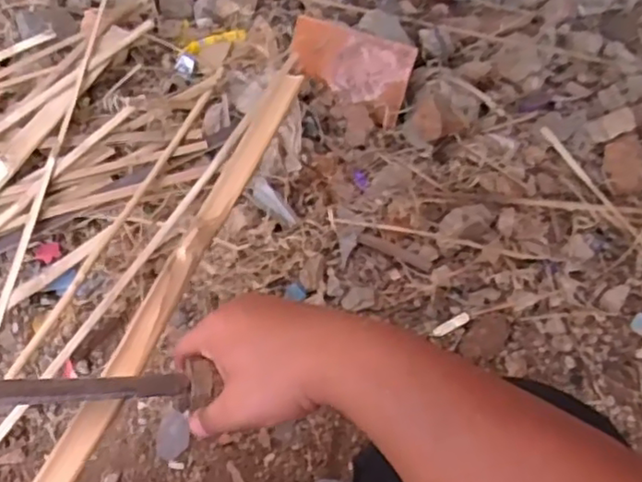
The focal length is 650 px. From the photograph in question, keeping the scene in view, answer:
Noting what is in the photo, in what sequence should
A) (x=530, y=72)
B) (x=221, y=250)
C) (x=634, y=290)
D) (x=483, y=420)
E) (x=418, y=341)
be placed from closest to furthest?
1. (x=483, y=420)
2. (x=418, y=341)
3. (x=221, y=250)
4. (x=634, y=290)
5. (x=530, y=72)

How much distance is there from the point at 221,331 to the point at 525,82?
3.218 feet

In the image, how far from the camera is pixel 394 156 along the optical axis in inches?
41.70

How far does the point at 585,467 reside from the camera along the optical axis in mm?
307

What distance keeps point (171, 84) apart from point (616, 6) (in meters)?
0.872

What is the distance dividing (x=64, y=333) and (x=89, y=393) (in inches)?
19.67

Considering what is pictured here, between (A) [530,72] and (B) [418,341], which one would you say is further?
(A) [530,72]

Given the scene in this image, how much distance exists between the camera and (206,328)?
0.406m

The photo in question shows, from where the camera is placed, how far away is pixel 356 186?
1028mm

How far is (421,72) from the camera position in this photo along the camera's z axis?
114.1 centimetres

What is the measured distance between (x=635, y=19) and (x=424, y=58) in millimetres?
487

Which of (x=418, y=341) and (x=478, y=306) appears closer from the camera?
(x=418, y=341)

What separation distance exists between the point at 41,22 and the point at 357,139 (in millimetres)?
543

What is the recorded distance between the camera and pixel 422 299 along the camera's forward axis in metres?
0.957

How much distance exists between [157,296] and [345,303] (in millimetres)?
510

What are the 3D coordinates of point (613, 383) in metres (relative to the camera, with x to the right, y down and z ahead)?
(0.394, 0.196, 0.927)

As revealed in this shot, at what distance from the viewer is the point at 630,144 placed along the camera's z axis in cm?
110.1

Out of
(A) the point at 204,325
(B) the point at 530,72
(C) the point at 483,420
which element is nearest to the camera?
(C) the point at 483,420

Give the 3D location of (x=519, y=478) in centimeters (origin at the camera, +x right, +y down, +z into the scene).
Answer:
(9.1, 11.0, 30.5)

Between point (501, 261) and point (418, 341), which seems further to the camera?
point (501, 261)

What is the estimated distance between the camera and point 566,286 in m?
0.996

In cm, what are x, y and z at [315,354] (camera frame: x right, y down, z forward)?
(-0.3, 6.4, 36.6)

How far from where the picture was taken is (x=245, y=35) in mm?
1157
